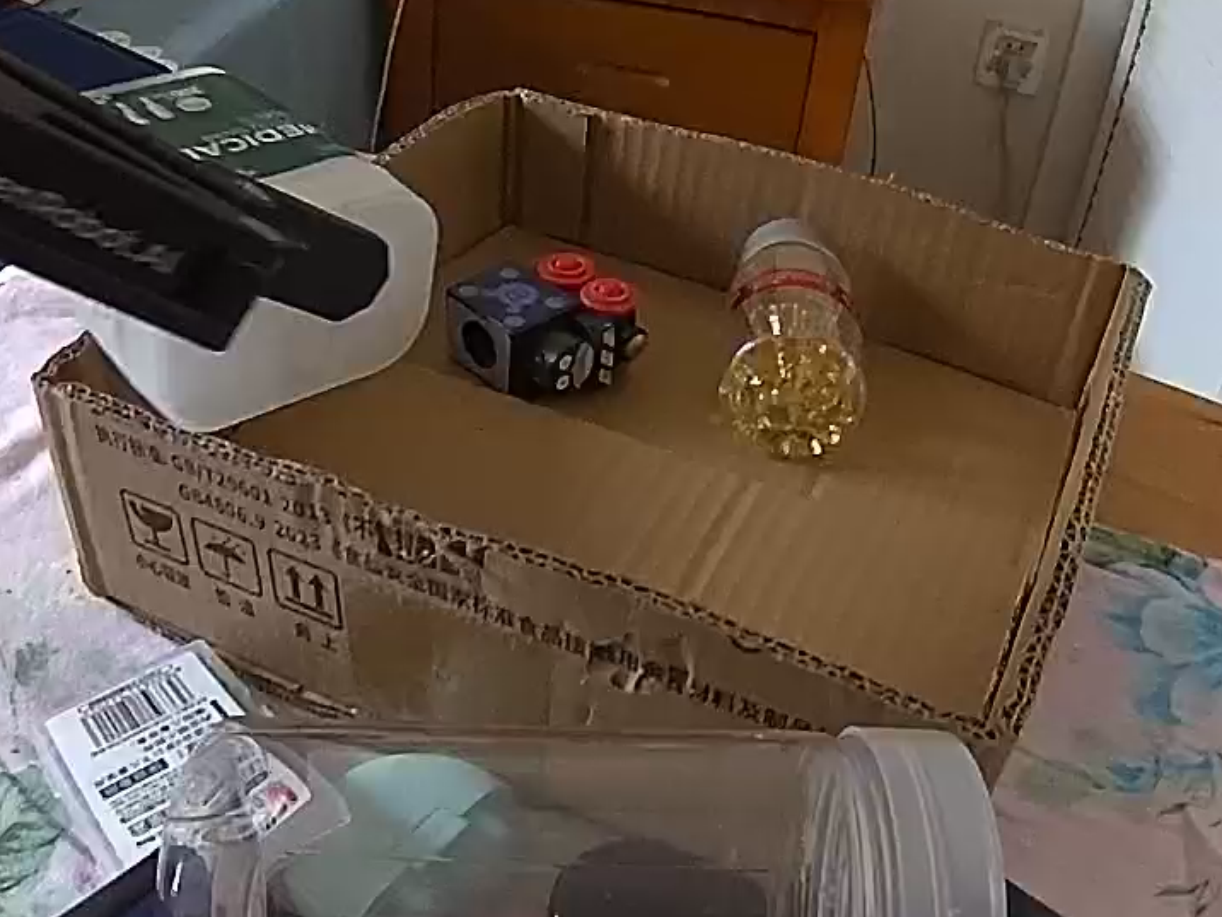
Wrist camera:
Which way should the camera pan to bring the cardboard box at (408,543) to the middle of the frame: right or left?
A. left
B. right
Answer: A
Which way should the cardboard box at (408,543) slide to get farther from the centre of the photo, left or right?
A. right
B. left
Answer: B
